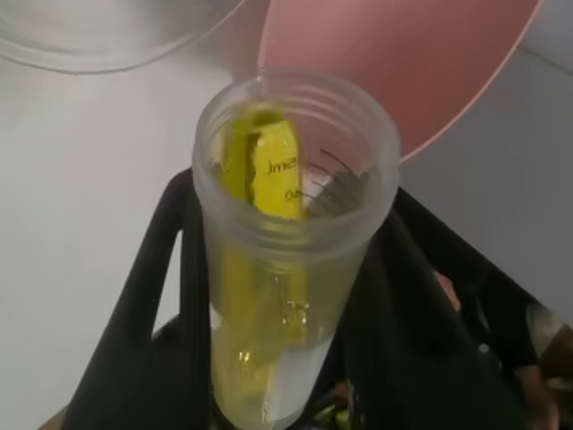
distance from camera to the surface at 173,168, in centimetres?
27.6 cm
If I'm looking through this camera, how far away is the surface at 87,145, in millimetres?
233 mm
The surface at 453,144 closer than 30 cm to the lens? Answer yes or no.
no
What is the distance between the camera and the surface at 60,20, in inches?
7.4 in
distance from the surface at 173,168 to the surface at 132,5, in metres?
0.093 m
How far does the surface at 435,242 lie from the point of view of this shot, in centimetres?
87.1 cm
